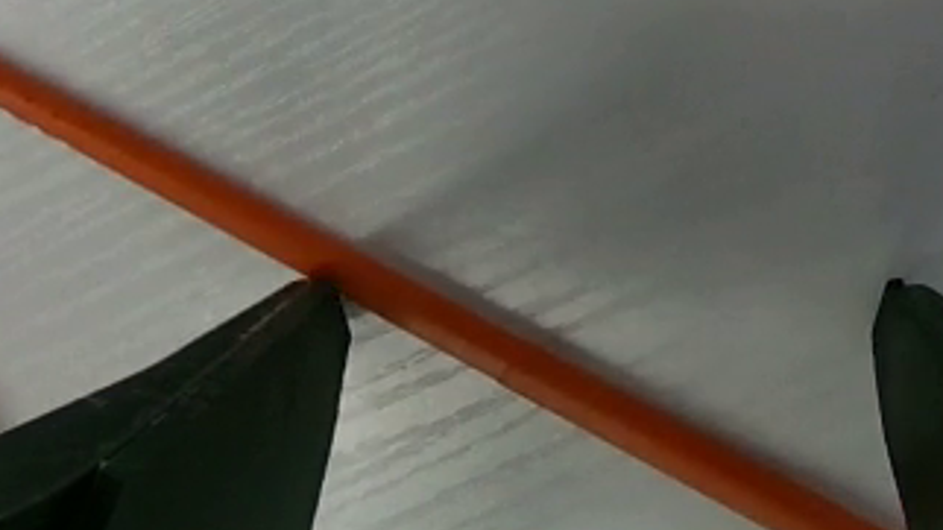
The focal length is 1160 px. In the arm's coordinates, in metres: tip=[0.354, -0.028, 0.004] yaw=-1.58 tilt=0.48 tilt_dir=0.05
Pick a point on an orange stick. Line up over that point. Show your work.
Orange stick: pixel (478, 341)
Going straight down, the gripper lands at: (602, 304)
Error right in the picture ≈ -0.016 m
Error up in the picture ≈ -0.005 m
Picture right, in the arm's axes = (cos(yaw), sin(yaw)) = (cos(-1.58), sin(-1.58)) = (-0.009, -1.000)
Picture up, in the arm's axes = (-sin(yaw), cos(yaw)) = (1.000, -0.009)
Move = error right × picture right + error up × picture up = -0.016 × (-0.009, -1.000) + (-0.005) × (1.000, -0.009) = (-0.005, 0.016) m
Goal = tip + move = (0.354, -0.028) + (-0.005, 0.016) = (0.349, -0.012) m
Distance to move = √((-0.005)² + 0.016²) = 0.017 m
Lined up before moving (within 0.02 m)? 0.017 < 0.02, so yes
